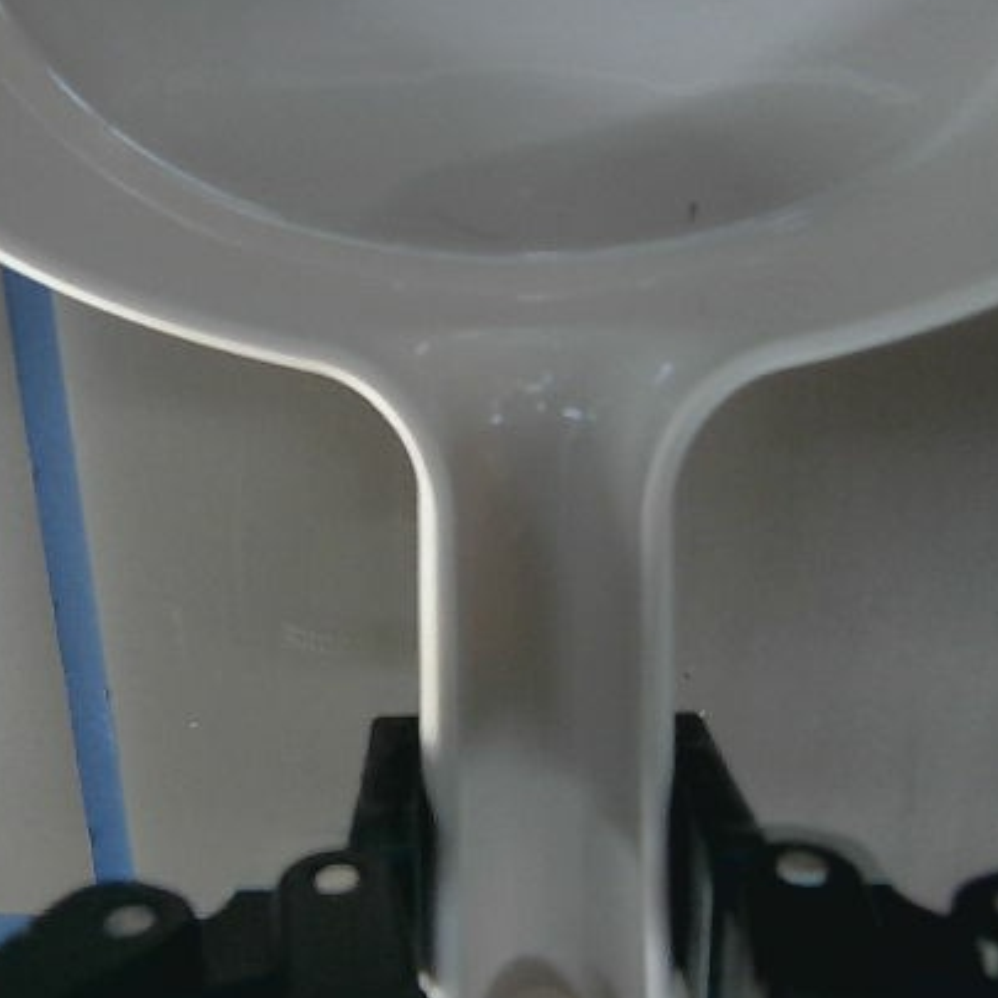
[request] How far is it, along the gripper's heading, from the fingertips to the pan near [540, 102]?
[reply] 5.9cm
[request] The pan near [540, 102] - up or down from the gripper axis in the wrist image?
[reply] up
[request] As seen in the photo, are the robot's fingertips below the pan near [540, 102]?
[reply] yes
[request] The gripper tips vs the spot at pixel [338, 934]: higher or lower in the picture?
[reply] higher
